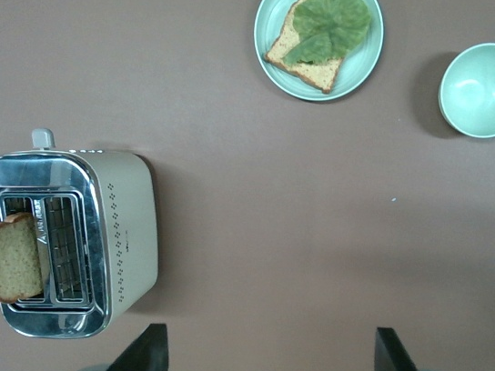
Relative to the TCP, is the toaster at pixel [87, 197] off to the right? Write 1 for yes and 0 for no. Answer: 0
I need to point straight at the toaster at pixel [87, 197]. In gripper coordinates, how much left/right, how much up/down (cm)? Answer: 24.8 cm left / 5.7 cm up
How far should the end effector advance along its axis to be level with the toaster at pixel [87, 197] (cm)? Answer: 27.9 cm
